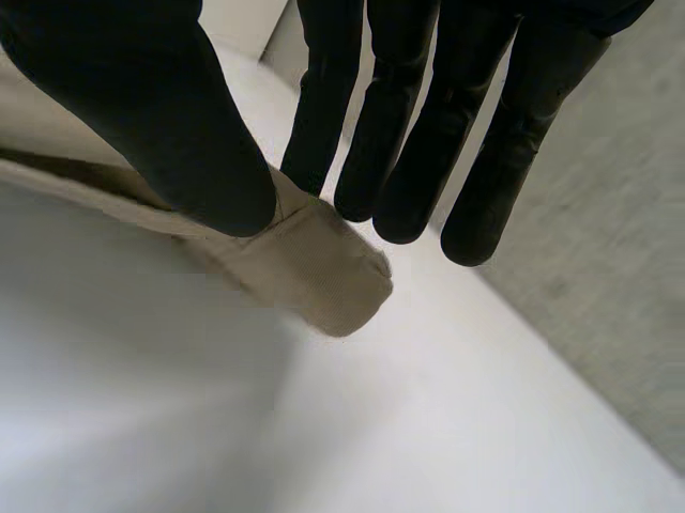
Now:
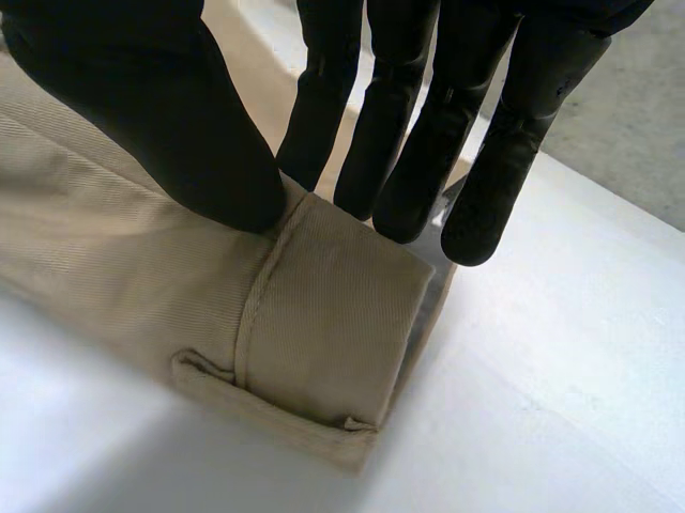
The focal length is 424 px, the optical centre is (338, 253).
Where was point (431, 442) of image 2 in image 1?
out of view
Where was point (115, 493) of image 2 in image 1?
out of view
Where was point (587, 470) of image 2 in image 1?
out of view
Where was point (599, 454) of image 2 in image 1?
out of view
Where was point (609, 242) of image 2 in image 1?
[552, 457]
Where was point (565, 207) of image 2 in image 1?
[520, 404]
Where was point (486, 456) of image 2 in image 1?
out of view
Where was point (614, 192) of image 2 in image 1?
[586, 382]
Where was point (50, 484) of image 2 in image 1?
out of view
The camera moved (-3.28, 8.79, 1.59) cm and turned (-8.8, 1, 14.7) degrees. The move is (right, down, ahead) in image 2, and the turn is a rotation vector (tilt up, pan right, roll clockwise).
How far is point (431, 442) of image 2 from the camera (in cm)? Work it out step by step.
Same point in image 1: out of view, so can't triangulate
Depth by eye ≈ 16.4 cm
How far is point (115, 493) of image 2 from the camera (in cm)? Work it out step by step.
Same point in image 1: out of view, so can't triangulate
Depth by eye ≈ 12.0 cm
